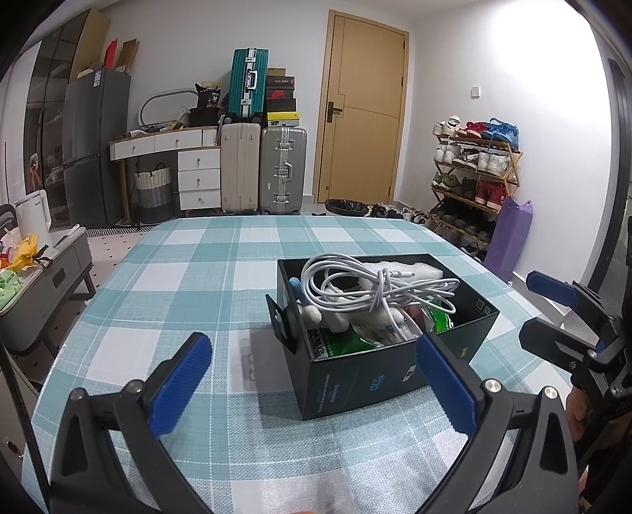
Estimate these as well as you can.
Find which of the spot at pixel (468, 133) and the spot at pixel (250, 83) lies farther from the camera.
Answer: The spot at pixel (250, 83).
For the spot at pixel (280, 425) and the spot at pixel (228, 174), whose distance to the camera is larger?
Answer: The spot at pixel (228, 174).
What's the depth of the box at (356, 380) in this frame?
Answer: 0.14 m.
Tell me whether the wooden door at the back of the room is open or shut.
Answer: It is shut.
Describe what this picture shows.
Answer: A black box holding a coiled white cable and other items sits on a checked tablecloth between gripper fingers with blue pads, in a room with suitcases, a white desk, a wooden door and a shoe rack.
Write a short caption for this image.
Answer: Box of cables on a checked tablecloth
